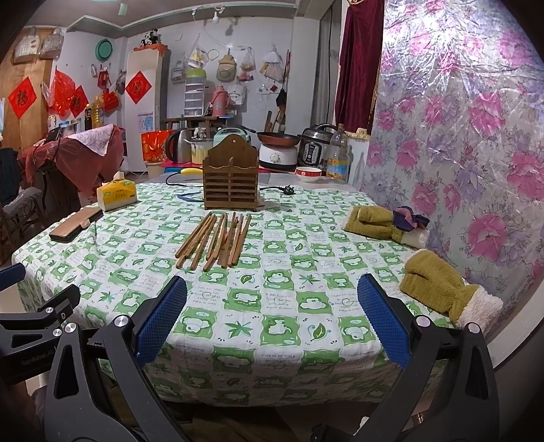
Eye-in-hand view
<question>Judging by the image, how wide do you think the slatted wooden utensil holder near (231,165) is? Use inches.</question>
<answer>It measures about 6 in.</answer>
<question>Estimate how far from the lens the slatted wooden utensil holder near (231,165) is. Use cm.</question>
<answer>I'd say 52 cm.</answer>
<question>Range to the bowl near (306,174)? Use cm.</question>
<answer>The depth is 93 cm.</answer>
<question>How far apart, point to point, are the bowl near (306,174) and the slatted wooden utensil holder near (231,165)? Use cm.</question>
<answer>Straight line: 49 cm.</answer>
